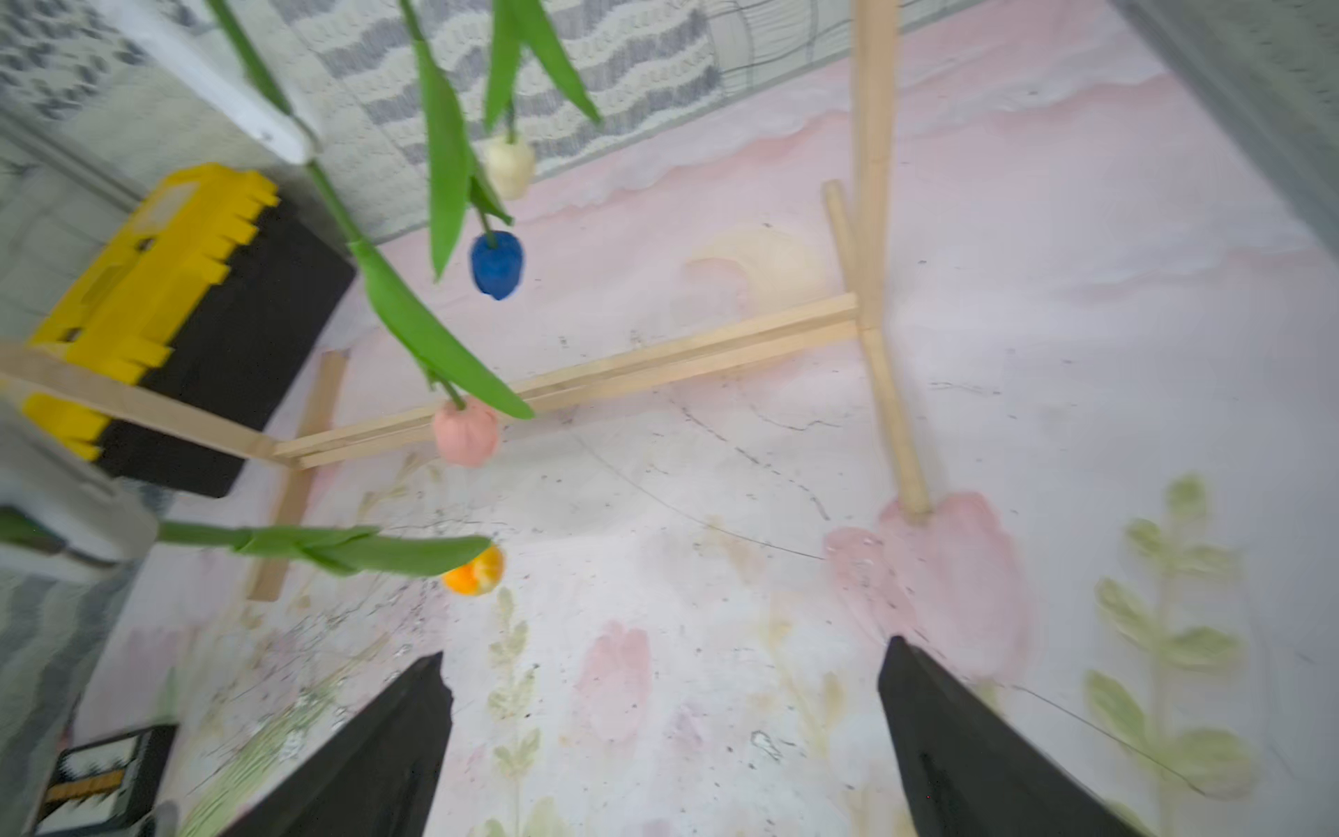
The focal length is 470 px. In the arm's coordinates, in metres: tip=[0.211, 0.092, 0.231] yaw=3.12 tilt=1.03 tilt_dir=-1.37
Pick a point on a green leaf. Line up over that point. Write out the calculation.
Green leaf: at (1206, 757)
Going straight down, the gripper lands at: (796, 695)
Error right in the picture ≈ 0.178 m
Error up in the picture ≈ -0.022 m
Picture right, in the arm's axes = (cos(yaw), sin(yaw)) = (cos(3.12), sin(3.12)) = (-1.000, 0.022)
Picture up, in the arm's axes = (-sin(yaw), cos(yaw)) = (-0.022, -1.000)
Move = error right × picture right + error up × picture up = 0.178 × (-1.000, 0.022) + (-0.022) × (-0.022, -1.000) = (-0.178, 0.026) m
New position = tip + move = (0.211, 0.092) + (-0.178, 0.026) = (0.033, 0.118) m
Length of the move = √((-0.178)² + 0.026²) = 0.180 m
Lined up to begin with (within 0.02 m)? 0.180 ≥ 0.02, so no
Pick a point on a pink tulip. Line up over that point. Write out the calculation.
Pink tulip: at (932, 582)
Going straight down, the gripper lands at: (796, 695)
Error right in the picture ≈ 0.085 m
Error up in the picture ≈ 0.054 m
Picture right, in the arm's axes = (cos(yaw), sin(yaw)) = (cos(3.12), sin(3.12)) = (-1.000, 0.022)
Picture up, in the arm's axes = (-sin(yaw), cos(yaw)) = (-0.022, -1.000)
Move = error right × picture right + error up × picture up = 0.085 × (-1.000, 0.022) + 0.054 × (-0.022, -1.000) = (-0.086, -0.052) m
New position = tip + move = (0.211, 0.092) + (-0.086, -0.052) = (0.125, 0.040) m
Length of the move = √((-0.086)² + (-0.052)²) = 0.100 m
Lined up to begin with (within 0.02 m)? 0.100 ≥ 0.02, so no
